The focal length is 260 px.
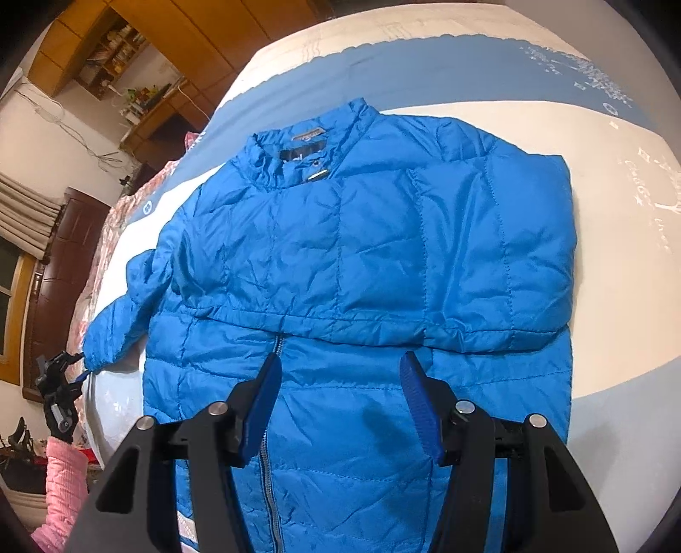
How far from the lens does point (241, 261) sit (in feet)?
0.777

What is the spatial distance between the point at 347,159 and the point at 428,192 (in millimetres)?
98

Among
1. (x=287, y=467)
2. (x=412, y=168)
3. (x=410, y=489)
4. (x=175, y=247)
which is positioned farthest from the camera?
(x=175, y=247)

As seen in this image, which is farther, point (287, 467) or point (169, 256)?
point (169, 256)

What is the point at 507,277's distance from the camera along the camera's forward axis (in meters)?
0.148

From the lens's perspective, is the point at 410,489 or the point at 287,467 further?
the point at 287,467

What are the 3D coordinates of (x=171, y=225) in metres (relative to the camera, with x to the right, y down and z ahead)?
(-0.254, -0.095, 0.324)

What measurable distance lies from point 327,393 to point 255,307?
0.100 m

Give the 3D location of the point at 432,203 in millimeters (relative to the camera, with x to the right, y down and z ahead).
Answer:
(73, -68, 192)

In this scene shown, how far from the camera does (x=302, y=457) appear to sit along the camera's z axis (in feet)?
0.529

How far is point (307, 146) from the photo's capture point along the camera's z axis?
0.276 meters

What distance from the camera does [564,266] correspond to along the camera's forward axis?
126 millimetres

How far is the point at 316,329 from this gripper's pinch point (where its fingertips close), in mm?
68

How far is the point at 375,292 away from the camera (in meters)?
0.186

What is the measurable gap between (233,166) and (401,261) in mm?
265

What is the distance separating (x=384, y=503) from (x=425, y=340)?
12.0 cm

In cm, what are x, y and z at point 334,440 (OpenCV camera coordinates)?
(-0.4, 10.4, 15.8)

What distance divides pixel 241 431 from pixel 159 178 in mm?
1791

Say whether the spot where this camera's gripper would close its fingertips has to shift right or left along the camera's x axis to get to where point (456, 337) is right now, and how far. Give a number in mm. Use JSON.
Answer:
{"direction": "right", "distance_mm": 75}

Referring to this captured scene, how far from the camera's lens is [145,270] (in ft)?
0.972

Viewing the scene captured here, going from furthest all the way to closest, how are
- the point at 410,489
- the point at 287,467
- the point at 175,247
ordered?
the point at 175,247 > the point at 287,467 > the point at 410,489

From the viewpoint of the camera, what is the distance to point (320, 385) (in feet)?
0.585

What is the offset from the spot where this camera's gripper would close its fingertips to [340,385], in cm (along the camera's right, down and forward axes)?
(-0.1, 3.1, 4.4)

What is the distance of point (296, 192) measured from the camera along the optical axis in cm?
24.0

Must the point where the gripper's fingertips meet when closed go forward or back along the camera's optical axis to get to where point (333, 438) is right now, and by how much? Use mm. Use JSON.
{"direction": "forward", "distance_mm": 30}

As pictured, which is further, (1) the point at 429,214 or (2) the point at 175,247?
(2) the point at 175,247

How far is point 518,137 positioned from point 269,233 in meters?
0.291
